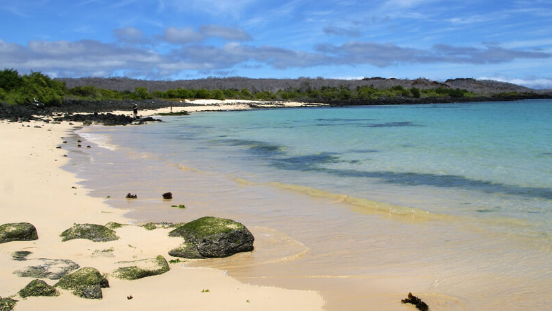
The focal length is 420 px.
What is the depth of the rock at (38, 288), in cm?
370.1
